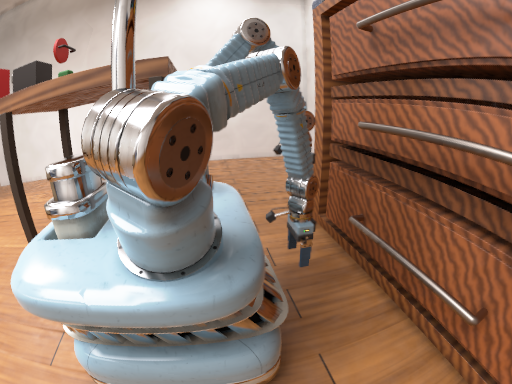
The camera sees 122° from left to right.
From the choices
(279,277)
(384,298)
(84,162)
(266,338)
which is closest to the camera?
(84,162)

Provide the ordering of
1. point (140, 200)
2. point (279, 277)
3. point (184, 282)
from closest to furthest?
1. point (140, 200)
2. point (184, 282)
3. point (279, 277)

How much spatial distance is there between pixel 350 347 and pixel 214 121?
63.3cm

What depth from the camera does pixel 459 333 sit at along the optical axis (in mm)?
368

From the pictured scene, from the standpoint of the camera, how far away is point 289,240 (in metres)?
0.762

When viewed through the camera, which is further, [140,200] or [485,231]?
[485,231]

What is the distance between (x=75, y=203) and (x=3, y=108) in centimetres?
93.3

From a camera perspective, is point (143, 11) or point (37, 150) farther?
point (37, 150)

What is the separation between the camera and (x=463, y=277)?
0.390 m

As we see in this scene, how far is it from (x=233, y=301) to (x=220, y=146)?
265.6 centimetres

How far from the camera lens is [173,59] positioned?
7.748 feet

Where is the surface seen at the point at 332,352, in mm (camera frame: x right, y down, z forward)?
(200, 420, 511)

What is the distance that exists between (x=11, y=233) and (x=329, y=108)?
211.8cm

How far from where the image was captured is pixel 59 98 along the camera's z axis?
73.0 cm

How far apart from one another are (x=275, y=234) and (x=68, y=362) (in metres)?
0.997

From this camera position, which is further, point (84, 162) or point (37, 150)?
point (37, 150)

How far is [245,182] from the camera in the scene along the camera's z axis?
1955mm

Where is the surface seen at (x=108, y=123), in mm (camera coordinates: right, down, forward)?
(-135, -63, 186)

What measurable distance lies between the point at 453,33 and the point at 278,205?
127.4 cm

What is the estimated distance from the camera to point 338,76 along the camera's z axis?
0.875 metres

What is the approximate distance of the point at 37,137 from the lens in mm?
2193

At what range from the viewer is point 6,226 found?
1.090 meters

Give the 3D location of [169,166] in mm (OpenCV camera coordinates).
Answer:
(-78, -23, 206)
